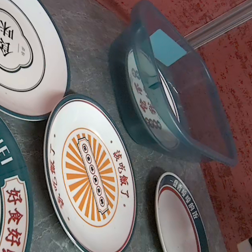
- Determine whether the point at (141, 37) is positioned at a distance of less than 9 inches from the camera.
[A] Yes [B] No
- [B] No
- Depth check: which is nearer the camera, the point at (85, 32) or the point at (239, 16)?
[A] the point at (85, 32) [B] the point at (239, 16)
- [A] the point at (85, 32)
- What's the camera depth reading for the point at (235, 2)?
[A] 19.1 inches [B] 11.7 inches [C] 31.2 inches [D] 7.2 inches
- [C] 31.2 inches
